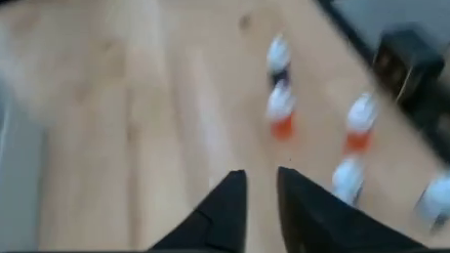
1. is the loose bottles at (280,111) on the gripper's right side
yep
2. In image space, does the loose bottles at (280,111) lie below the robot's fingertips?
nope
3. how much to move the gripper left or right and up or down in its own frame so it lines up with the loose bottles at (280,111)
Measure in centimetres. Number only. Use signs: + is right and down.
2.9, 2.5
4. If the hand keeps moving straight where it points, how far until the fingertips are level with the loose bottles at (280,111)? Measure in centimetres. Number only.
14.4
